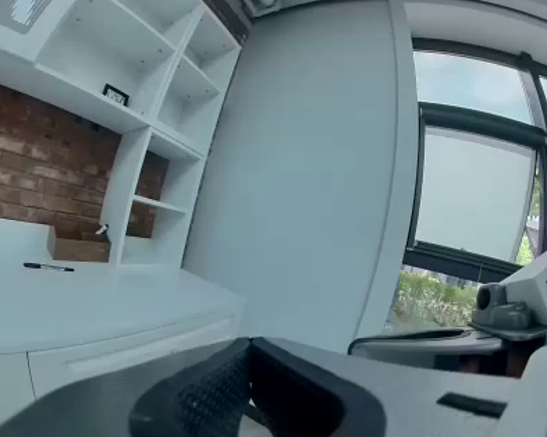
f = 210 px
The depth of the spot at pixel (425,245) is 102.0 cm.
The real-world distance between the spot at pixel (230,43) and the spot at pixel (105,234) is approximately 109.7 cm.
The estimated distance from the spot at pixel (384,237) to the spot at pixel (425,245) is 39.7 cm.
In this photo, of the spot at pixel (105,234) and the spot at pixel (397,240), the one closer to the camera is the spot at pixel (105,234).
